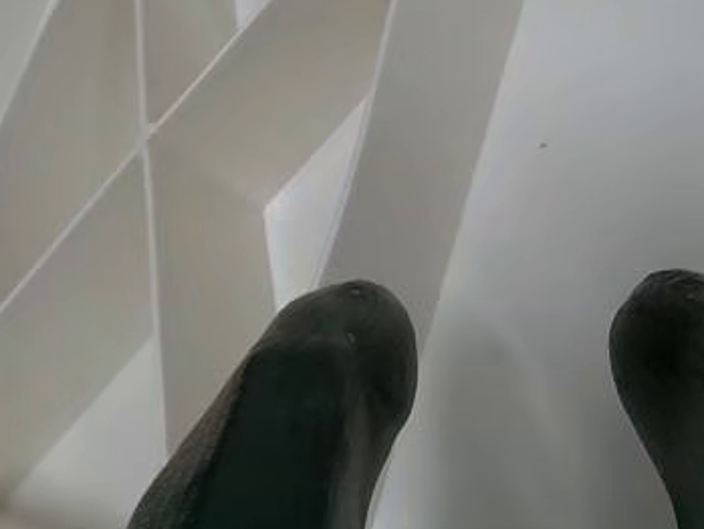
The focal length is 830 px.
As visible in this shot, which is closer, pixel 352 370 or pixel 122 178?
pixel 352 370

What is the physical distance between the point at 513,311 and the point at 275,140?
2.60 inches

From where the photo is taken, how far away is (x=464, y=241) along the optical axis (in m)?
0.162

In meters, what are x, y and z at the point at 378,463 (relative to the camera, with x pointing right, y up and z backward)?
(0.003, -0.020, -0.084)

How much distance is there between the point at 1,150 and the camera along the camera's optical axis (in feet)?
0.659

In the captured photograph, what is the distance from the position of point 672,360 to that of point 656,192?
0.071 m

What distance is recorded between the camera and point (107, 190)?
173 millimetres

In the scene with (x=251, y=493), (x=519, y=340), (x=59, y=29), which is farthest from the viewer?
(x=59, y=29)

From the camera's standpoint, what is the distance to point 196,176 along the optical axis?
0.181 metres

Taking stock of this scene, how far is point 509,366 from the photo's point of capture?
0.149m

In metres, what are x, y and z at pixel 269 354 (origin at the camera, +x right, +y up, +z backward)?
(-0.007, -0.008, -0.077)

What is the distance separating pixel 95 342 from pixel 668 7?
0.457 feet

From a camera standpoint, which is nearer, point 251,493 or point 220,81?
point 251,493

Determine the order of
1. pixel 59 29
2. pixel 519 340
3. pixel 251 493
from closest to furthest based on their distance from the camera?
pixel 251 493 < pixel 519 340 < pixel 59 29

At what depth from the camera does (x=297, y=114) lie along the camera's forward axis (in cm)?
18.0

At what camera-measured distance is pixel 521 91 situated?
0.544 feet

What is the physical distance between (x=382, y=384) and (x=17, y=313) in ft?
0.399

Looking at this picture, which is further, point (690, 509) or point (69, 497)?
point (69, 497)

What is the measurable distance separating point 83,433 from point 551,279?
0.116 m

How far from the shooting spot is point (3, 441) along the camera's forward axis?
0.197 meters

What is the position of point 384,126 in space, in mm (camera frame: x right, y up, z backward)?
(6, 26, -156)

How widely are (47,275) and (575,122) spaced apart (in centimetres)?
11.3

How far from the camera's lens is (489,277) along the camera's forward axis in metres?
0.156
